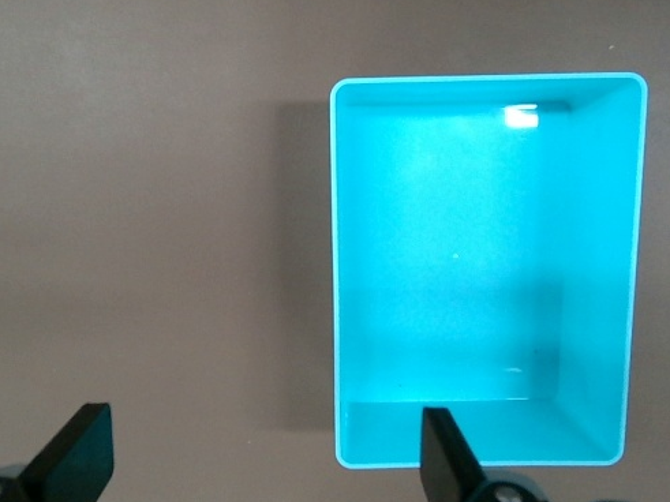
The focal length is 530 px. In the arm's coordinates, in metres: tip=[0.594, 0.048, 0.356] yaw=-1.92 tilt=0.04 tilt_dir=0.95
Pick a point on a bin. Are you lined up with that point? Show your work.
Bin: pixel (337, 266)
Spot straight below the gripper: (304, 248)
Error right in the picture ≈ 0.029 m
Error up in the picture ≈ 0.002 m
Picture right, in the arm's axes = (cos(yaw), sin(yaw)) = (cos(-1.92), sin(-1.92)) = (-0.342, -0.940)
Picture up, in the arm's axes = (-sin(yaw), cos(yaw)) = (0.940, -0.342)
Move = error right × picture right + error up × picture up = 0.029 × (-0.342, -0.940) + 0.002 × (0.940, -0.342) = (-0.008, -0.028) m
New position = tip + move = (0.594, 0.048) + (-0.008, -0.028) = (0.586, 0.020) m
Length of the move = √((-0.008)² + (-0.028)²) = 0.029 m
Lined up (within 0.02 m)? 0.029 ≥ 0.02, so no
